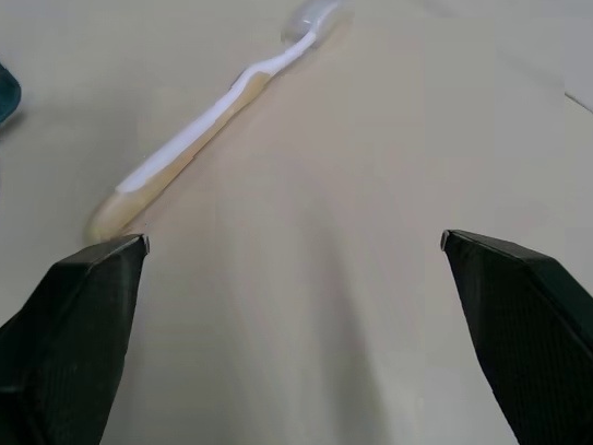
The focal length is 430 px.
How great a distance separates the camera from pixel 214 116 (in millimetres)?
206

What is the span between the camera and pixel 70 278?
0.224ft

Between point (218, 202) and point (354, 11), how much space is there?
0.160 metres

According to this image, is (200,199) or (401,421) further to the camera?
(200,199)

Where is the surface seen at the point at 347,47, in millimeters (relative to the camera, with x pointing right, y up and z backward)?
(30, 103, -252)

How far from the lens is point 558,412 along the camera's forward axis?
66 millimetres

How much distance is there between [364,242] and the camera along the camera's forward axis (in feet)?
0.617

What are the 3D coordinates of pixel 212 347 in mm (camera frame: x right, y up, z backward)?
(-32, -47, -162)

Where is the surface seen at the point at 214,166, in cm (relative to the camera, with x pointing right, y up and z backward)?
(-3.9, 2.7, -20.6)

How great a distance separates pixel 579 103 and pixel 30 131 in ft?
0.964

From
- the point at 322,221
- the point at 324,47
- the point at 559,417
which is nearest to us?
the point at 559,417

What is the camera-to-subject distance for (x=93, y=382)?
70 millimetres

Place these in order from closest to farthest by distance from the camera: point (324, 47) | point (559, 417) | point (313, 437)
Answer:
point (559, 417)
point (313, 437)
point (324, 47)

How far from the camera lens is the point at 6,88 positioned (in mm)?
201

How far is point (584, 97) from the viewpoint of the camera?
24.1 cm

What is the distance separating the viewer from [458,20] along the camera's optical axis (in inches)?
10.71

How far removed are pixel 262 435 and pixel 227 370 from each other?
25 millimetres

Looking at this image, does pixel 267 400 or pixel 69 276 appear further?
pixel 267 400

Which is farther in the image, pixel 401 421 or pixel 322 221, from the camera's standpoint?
pixel 322 221

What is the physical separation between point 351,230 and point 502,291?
0.113 m

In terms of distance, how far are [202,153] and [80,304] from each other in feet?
0.495

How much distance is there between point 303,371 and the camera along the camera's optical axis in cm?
16.1

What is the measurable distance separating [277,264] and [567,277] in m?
0.122
